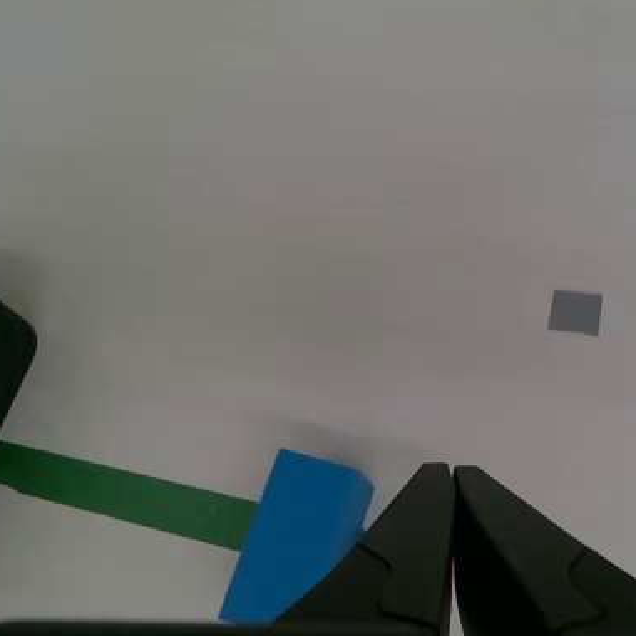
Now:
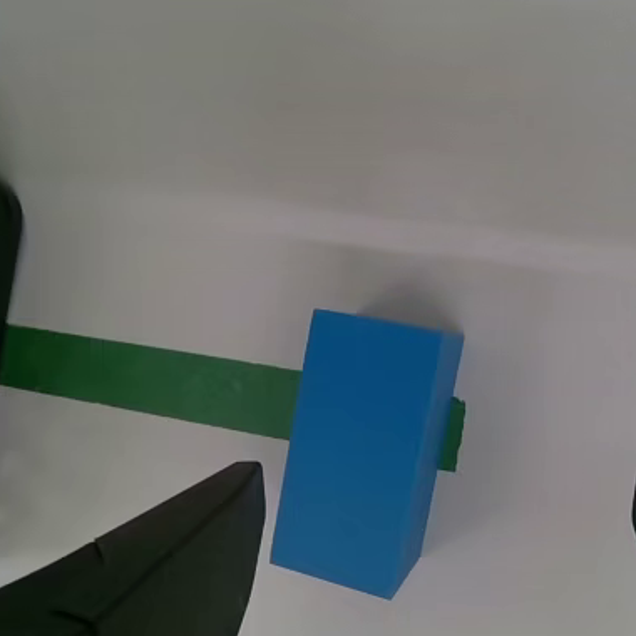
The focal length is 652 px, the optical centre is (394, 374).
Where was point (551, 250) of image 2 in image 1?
[435, 438]
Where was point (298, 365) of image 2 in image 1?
[257, 498]
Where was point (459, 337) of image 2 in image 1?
[371, 487]
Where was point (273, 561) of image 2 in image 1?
[221, 618]
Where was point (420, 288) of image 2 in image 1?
[349, 454]
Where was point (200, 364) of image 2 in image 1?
[185, 492]
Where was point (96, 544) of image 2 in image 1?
on the gripper
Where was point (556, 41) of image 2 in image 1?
[448, 319]
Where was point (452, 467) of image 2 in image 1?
hidden
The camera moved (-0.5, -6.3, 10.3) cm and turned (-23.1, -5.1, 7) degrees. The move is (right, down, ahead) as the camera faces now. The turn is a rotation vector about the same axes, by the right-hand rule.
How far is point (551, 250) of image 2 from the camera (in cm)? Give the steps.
Match in image 1: (435, 438)
Lens distortion: small
Without the rotation = (435, 438) rotated by (23.1, 5.1, -7) degrees = (489, 159)
Parallax in y = 159 - 250 = -91 px
Pixels from centre = 159 - 374 = -215 px
Depth = (focal length * move down - pixels from centre * move ahead) / parallax = (652 * (-6.3) - (-215) * 10.3) / (-91) = (-4107.6 - (-2214.5)) / (-91) = -1893.1 / (-91) = 20.8 cm
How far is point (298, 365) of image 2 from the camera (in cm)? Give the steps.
Match in image 1: (257, 498)
Lens distortion: small
Without the rotation = (257, 498) rotated by (23.1, 5.1, -7) degrees = (317, 244)
Parallax in y = 244 - 365 = -121 px
Pixels from centre = 244 - 374 = -130 px
Depth = (focal length * move down - pixels from centre * move ahead) / parallax = (652 * (-6.3) - (-130) * 10.3) / (-121) = (-4107.6 - (-1339)) / (-121) = -2768.6 / (-121) = 22.9 cm
